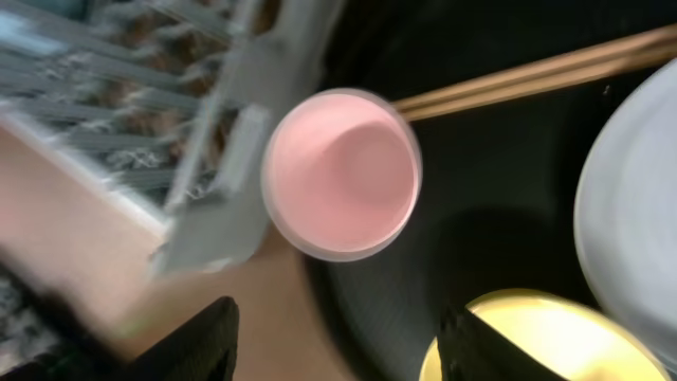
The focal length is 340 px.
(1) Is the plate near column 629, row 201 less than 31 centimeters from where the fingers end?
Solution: yes
